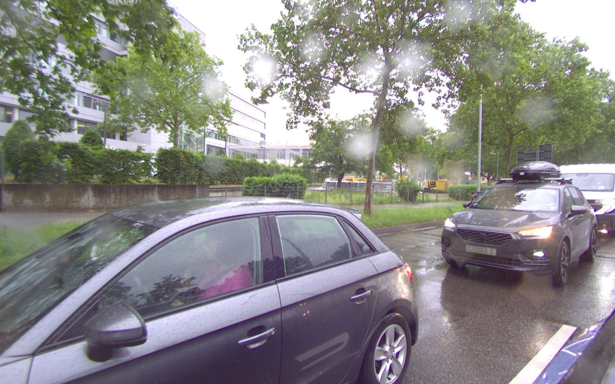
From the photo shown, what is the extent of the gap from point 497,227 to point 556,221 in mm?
935

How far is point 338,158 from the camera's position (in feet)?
128

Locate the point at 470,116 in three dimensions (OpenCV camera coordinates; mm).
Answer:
(11355, -5097, 22974)

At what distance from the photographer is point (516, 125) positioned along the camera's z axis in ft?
76.7

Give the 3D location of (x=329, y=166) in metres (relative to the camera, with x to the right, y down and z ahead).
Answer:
(2.15, -2.44, 33.24)

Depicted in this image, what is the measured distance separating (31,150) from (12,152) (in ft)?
3.68

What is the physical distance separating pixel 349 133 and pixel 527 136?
1554 cm

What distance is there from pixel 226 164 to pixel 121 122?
12.6m

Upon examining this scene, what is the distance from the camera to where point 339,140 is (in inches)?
1300

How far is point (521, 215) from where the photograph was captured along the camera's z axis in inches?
217

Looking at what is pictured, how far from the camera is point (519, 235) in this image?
16.5ft

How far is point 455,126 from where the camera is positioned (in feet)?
81.4

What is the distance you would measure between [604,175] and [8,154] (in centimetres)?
2367

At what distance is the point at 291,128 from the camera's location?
46.9 feet

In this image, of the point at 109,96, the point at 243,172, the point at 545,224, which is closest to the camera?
the point at 545,224

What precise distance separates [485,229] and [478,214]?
54 centimetres

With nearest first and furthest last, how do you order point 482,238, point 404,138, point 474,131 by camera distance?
point 482,238 < point 404,138 < point 474,131

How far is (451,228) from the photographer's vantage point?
585cm

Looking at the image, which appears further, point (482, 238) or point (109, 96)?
point (109, 96)

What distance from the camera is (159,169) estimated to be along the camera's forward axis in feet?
56.1

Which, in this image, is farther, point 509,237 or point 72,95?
point 72,95

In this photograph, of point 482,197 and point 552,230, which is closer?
point 552,230

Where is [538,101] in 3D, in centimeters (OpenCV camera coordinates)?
(1485, -563, 2123)
